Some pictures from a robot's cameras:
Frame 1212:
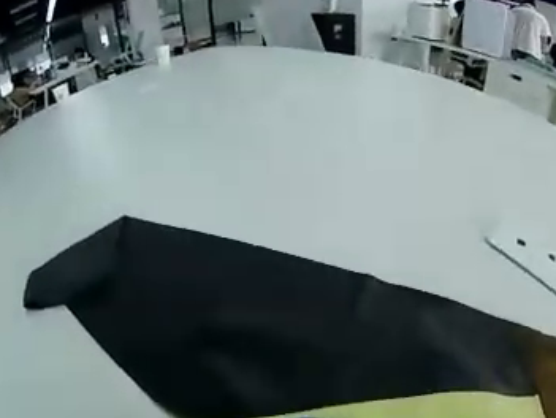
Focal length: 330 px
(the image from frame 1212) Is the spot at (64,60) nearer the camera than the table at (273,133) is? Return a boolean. False
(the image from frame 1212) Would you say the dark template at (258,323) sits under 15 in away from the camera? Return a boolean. True
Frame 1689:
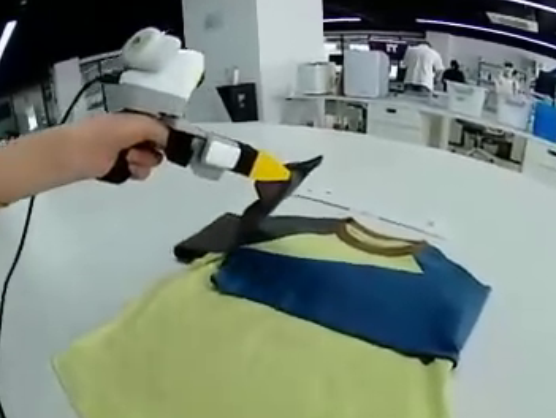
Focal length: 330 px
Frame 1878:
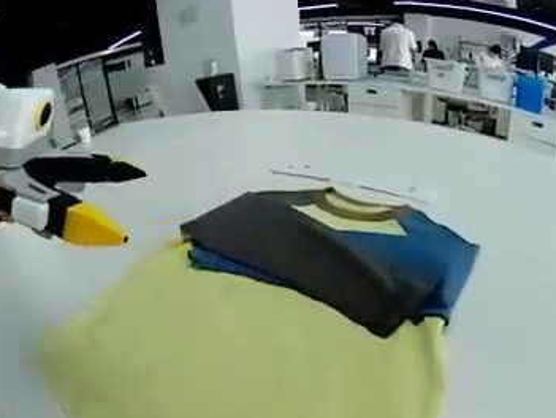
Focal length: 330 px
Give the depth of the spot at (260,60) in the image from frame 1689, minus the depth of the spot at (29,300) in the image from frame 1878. 92.5 in
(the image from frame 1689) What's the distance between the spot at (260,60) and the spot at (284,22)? Approx. 20.4 in
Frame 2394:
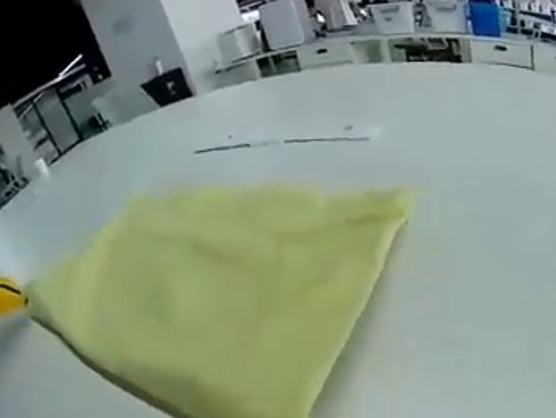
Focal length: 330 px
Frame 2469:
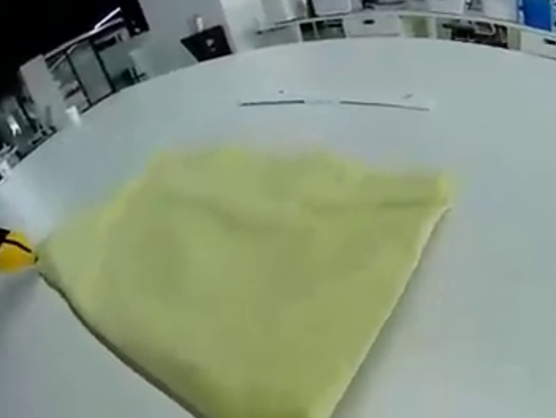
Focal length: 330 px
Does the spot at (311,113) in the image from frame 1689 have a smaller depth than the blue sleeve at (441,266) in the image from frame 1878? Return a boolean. False
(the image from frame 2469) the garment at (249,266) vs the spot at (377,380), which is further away The garment at (249,266)
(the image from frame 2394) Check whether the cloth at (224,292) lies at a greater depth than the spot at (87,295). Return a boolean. False
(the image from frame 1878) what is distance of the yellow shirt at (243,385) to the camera Approx. 8.5 in
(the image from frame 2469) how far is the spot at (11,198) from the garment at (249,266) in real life Approx. 34.4 in
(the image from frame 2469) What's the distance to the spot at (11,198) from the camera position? Approx. 27.6 in
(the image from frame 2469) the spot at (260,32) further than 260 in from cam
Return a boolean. False
